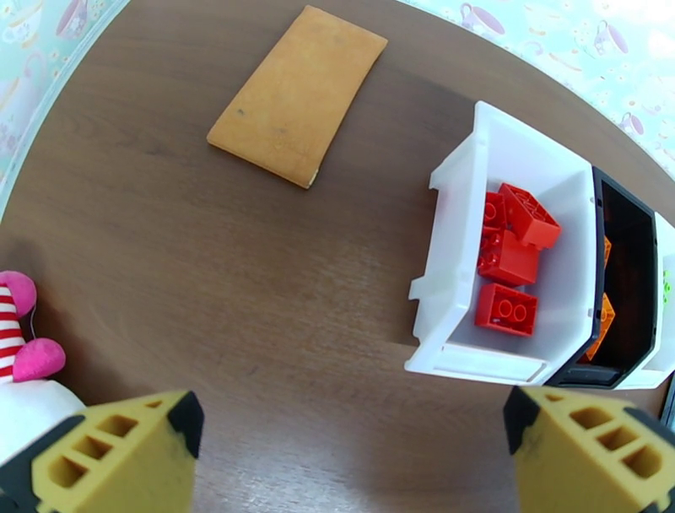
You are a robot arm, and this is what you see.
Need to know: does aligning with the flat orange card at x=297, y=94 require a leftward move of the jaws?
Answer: yes
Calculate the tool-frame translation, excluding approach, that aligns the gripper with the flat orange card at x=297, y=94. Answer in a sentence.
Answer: To line the gripper up with the flat orange card at x=297, y=94 in its own frame, it should move 3.9cm to the left and 7.0cm up.
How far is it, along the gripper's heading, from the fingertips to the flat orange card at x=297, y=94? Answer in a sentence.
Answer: Along the tool axis, the flat orange card at x=297, y=94 sits beyond the tool tip by 22.4cm.
